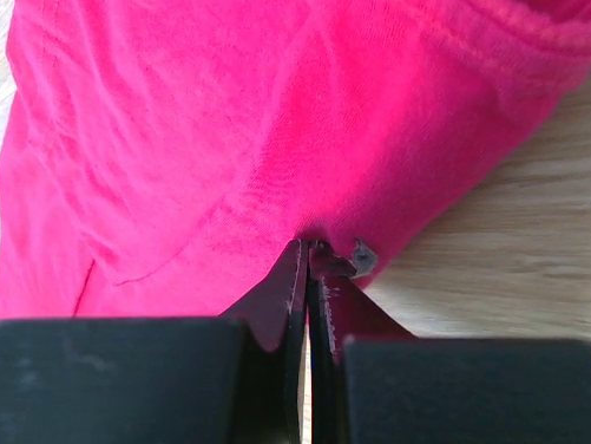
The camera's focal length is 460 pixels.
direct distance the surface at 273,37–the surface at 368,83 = 41 mm
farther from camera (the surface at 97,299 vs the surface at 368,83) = the surface at 97,299
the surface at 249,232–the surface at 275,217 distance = 16 mm
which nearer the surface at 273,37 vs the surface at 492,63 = the surface at 492,63
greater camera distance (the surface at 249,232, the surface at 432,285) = the surface at 249,232
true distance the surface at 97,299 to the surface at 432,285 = 240 mm
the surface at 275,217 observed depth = 156 mm
